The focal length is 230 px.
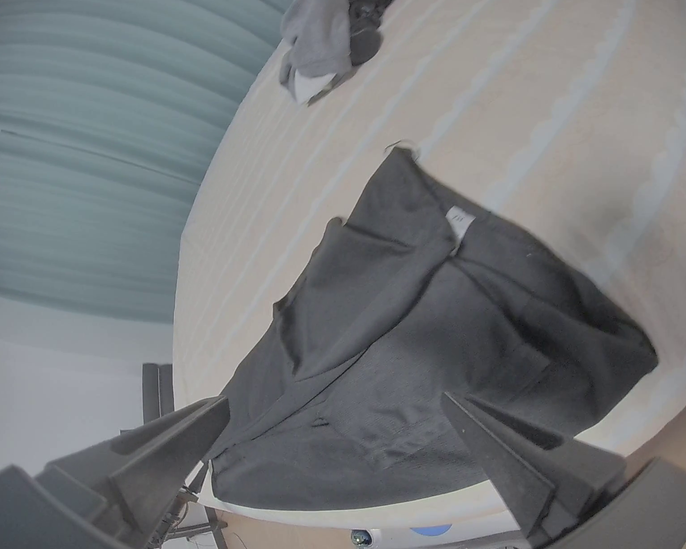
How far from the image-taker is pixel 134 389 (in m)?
1.51

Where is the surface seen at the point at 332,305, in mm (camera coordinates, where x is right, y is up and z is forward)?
(-9, -27, 202)

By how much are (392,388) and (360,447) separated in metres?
0.05

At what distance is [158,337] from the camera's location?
1952mm

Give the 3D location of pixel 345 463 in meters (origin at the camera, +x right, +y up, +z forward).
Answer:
(0.003, -0.145, 0.147)

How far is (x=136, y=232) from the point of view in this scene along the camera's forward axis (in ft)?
4.47

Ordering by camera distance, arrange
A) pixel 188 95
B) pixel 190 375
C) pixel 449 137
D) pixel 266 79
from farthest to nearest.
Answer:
pixel 188 95 → pixel 266 79 → pixel 190 375 → pixel 449 137

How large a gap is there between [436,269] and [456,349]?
0.05m

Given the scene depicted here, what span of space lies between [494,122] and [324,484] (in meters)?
0.32

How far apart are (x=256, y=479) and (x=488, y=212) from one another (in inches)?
14.84

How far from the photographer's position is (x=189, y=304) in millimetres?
703

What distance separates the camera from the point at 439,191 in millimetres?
159

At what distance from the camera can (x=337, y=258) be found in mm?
207

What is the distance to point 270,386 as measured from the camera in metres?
0.25

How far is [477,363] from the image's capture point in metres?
0.11

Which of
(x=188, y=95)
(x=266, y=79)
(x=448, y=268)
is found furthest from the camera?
(x=188, y=95)

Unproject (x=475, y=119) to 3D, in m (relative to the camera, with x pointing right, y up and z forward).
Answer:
(0.104, 0.122, 0.149)

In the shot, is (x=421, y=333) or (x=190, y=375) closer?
(x=421, y=333)

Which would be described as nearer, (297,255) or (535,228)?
(535,228)

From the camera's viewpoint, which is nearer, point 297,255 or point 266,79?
point 297,255

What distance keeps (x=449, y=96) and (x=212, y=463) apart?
0.65 metres

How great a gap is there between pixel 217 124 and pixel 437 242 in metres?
1.56

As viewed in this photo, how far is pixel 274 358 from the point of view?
252 mm
